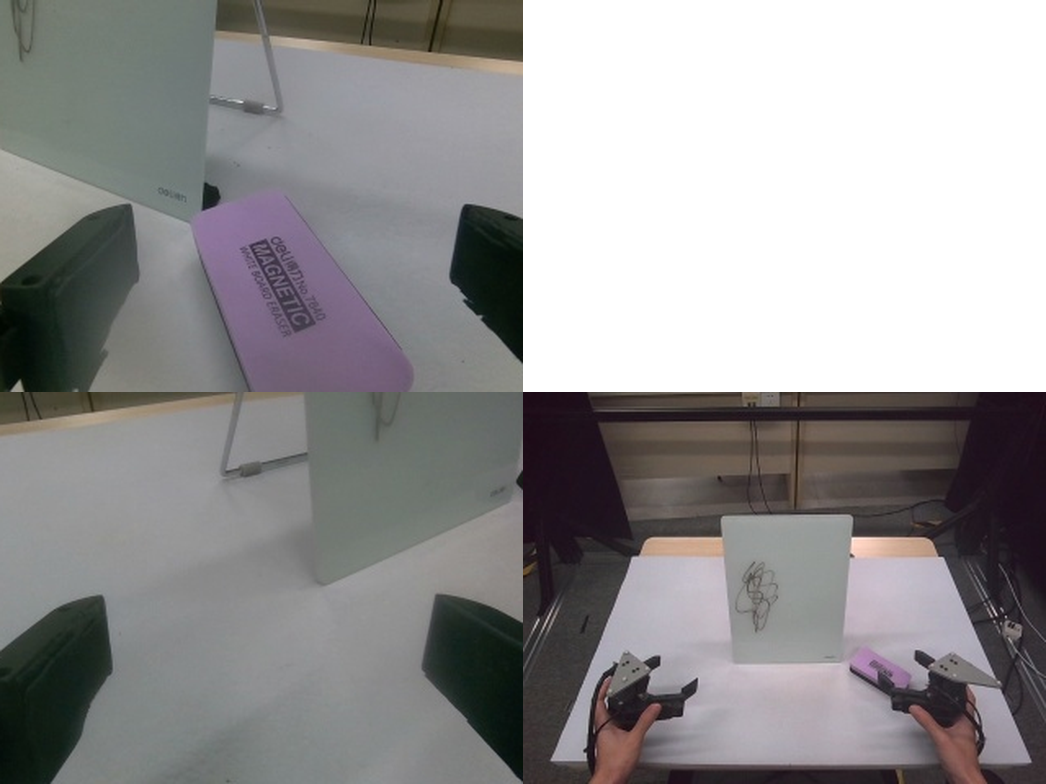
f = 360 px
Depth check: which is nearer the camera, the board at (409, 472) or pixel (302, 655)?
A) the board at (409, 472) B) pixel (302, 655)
B)
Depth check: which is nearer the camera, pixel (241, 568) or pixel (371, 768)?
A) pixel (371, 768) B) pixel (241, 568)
A)
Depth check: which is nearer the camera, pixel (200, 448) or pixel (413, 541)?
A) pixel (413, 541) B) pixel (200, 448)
A)
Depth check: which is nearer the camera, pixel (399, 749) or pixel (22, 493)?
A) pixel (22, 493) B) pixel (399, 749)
B)
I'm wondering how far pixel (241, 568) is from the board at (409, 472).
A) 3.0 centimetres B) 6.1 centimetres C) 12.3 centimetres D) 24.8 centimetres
C)
